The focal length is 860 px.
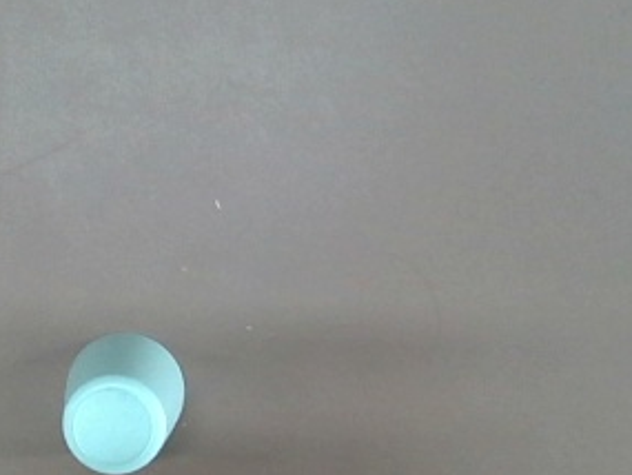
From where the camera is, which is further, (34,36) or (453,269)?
(453,269)

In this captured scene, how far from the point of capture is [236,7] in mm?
526

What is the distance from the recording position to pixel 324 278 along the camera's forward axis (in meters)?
0.55

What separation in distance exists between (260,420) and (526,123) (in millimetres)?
248

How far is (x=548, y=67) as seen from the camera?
0.56 meters

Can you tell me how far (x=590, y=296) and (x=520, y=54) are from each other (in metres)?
0.16

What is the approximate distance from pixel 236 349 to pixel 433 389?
0.425 feet

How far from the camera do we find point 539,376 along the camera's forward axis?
0.57 meters

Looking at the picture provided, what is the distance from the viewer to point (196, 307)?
1.757 feet

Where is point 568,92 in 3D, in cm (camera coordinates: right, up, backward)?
(15.2, 8.7, -55.8)

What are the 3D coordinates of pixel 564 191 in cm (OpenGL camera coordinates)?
(15.2, 2.7, -56.2)

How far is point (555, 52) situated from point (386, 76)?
104 mm

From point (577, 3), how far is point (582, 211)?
0.13 m

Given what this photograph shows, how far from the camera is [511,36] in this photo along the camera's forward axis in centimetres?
55.1

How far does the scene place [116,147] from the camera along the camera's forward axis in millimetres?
522

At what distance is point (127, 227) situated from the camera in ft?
1.73

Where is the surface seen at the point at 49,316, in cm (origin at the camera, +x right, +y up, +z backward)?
(-16.8, -4.9, -52.3)

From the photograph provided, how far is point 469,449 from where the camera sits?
0.57 m

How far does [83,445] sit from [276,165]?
20.5cm
